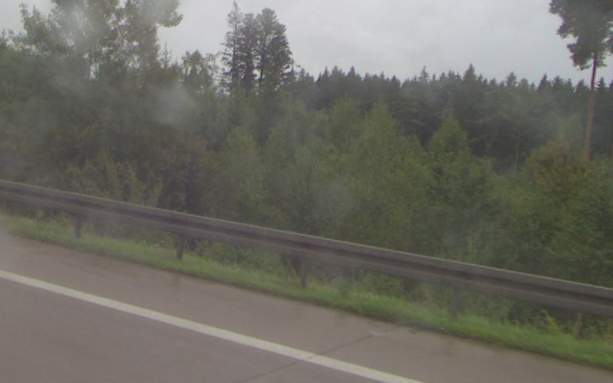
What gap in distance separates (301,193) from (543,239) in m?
10.6

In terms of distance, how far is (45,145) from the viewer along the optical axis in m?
32.2

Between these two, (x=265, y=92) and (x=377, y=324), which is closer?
(x=377, y=324)

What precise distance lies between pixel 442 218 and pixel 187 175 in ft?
36.4

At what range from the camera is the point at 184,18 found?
111 ft

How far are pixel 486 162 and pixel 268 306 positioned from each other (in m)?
25.1

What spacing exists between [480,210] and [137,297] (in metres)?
25.8

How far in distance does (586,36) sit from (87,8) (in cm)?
3676

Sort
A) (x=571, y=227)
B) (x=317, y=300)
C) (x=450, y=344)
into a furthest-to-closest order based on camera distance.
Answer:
(x=571, y=227), (x=317, y=300), (x=450, y=344)

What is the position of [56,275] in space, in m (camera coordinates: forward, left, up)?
(8.35, 2.79, -0.90)

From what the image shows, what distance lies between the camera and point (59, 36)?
3297 centimetres

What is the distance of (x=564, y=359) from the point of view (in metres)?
8.78

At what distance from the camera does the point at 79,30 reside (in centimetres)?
3276

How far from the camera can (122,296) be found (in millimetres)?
8085

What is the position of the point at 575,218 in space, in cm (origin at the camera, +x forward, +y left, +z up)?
(3404, -1080, -103)

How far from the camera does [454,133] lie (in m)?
66.4

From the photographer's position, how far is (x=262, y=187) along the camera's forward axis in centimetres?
3897

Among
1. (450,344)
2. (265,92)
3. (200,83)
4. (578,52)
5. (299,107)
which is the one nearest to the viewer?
(450,344)

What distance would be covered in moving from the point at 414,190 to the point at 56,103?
15.6 m

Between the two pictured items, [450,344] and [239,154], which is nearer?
[450,344]

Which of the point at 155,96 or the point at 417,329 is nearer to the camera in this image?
the point at 417,329

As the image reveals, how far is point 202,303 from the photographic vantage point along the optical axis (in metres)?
8.55

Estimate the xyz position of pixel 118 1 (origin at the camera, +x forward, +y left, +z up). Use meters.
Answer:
(33.69, 8.47, 8.25)
